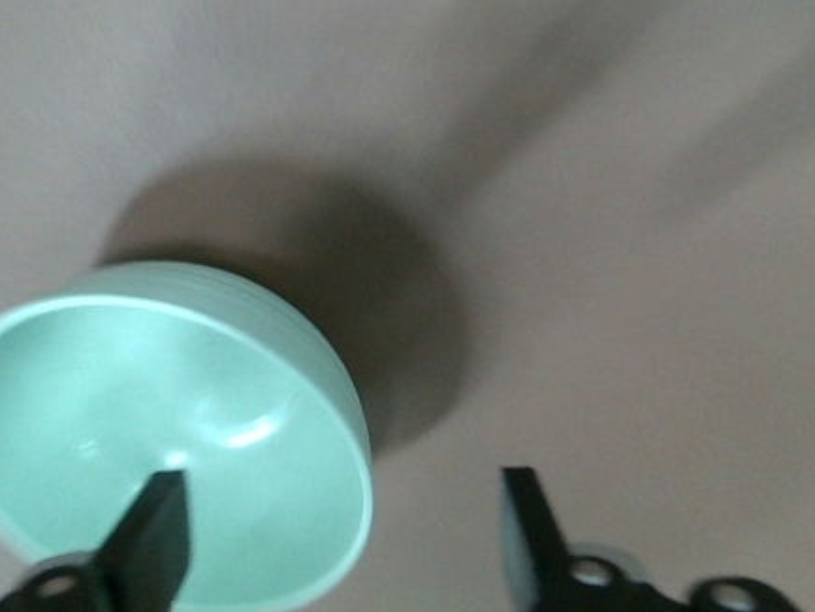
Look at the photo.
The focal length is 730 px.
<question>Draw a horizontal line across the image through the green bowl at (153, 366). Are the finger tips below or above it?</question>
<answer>below</answer>
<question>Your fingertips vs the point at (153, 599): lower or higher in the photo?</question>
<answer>higher</answer>
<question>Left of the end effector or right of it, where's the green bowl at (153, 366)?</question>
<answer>left</answer>
